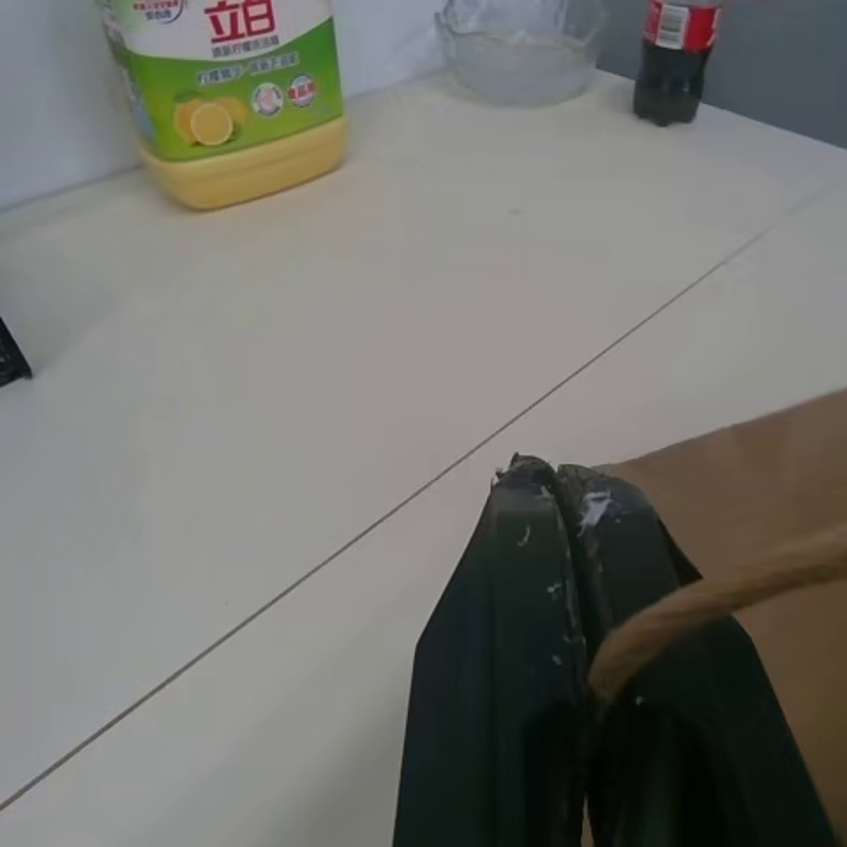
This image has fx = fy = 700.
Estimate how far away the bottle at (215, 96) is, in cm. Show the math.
Real size ≈ 14.7 cm
Opposite edges: (130, 107), (340, 81)
Size in pixels = √((340 - 130)² + (107 - 81)²) = 212 px
Distance from the camera = focal length · real size / size in pixels = 700 · 14.7 / 212 = 48.5 cm
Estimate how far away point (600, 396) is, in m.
0.379
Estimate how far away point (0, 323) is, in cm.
35.8
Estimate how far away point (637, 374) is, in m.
0.391
